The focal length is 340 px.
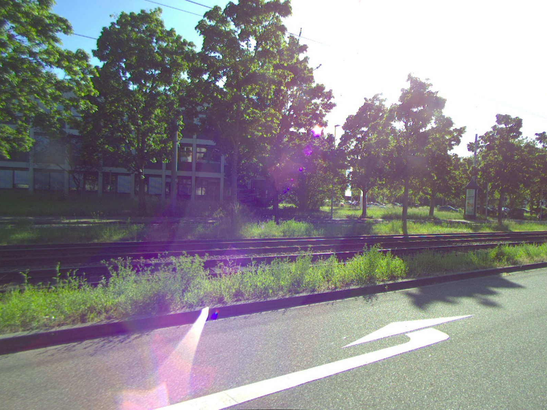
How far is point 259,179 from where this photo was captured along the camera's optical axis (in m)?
44.9

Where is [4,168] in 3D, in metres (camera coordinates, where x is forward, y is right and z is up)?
(37.91, -30.27, 3.94)

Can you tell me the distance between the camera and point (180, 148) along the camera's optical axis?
42.4 meters

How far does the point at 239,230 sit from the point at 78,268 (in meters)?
7.57

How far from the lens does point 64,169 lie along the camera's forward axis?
39.1 m

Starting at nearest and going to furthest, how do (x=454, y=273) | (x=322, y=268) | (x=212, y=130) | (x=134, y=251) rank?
(x=322, y=268)
(x=454, y=273)
(x=134, y=251)
(x=212, y=130)

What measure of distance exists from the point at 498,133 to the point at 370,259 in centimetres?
2696

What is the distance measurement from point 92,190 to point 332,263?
33.2 m

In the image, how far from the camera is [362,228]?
1775 centimetres

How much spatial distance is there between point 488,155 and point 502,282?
2536cm

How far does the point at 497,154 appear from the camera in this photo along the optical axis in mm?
27222

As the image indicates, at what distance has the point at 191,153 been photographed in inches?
1673

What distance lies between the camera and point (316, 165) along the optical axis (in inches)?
1332

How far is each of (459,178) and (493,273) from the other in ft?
162

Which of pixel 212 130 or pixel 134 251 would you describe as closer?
pixel 134 251

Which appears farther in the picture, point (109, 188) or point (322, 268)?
point (109, 188)

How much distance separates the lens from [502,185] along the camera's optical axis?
26.6 m

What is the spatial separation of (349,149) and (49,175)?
3422cm

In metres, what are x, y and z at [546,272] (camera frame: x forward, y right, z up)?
(7.94, 6.47, -1.54)

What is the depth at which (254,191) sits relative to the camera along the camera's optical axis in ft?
140

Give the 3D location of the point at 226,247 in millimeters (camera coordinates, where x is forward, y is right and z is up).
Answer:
(10542, -1459, -1293)

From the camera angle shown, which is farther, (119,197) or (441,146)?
(119,197)

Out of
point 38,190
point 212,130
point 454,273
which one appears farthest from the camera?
point 38,190
